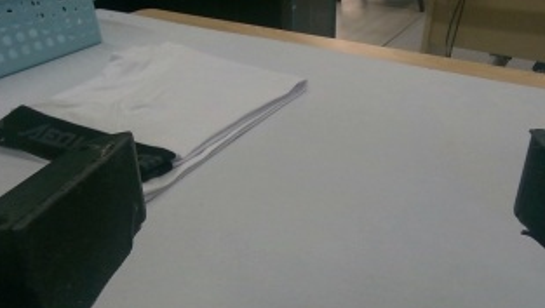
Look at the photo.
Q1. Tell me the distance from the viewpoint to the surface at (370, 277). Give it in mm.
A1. Roughly 200 millimeters.

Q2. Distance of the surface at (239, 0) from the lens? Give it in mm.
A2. Roughly 1475 millimeters.

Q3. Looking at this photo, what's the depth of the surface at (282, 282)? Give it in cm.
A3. Roughly 20.3 centimeters.

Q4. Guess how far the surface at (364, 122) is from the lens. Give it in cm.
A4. Roughly 33.5 centimeters.

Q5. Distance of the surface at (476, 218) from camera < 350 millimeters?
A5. Yes.

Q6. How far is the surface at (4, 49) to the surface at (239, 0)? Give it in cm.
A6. Roughly 114.2 centimeters.

